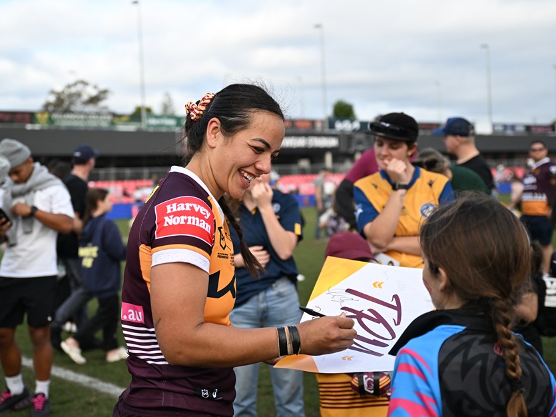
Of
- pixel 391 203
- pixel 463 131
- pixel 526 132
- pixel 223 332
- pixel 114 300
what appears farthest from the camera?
pixel 526 132

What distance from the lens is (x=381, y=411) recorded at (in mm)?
2739

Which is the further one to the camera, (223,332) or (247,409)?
(247,409)

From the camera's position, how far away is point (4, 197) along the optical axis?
479cm

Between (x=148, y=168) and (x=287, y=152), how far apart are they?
1136 cm

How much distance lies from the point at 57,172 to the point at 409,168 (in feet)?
15.9

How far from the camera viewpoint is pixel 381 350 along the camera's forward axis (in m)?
2.21

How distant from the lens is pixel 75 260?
267 inches

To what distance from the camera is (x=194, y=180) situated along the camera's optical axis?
1885 millimetres

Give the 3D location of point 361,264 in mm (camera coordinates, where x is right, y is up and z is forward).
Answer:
(356, -240, 2405)

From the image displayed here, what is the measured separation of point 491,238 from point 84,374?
17.3 ft

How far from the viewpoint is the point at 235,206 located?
10.9ft

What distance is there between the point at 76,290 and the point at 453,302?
19.2ft

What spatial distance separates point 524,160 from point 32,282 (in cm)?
5404

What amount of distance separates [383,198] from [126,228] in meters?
18.3

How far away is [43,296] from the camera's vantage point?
478cm

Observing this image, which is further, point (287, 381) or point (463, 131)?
point (463, 131)

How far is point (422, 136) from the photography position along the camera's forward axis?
154 feet

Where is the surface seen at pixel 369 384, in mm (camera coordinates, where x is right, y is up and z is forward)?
(433, -835, 2668)

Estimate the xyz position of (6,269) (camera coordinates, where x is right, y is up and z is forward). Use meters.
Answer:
(-2.31, -0.52, 4.78)

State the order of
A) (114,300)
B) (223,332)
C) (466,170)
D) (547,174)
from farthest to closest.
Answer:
(547,174) > (114,300) > (466,170) > (223,332)

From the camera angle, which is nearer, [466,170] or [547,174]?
[466,170]

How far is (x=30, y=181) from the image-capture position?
16.2 feet
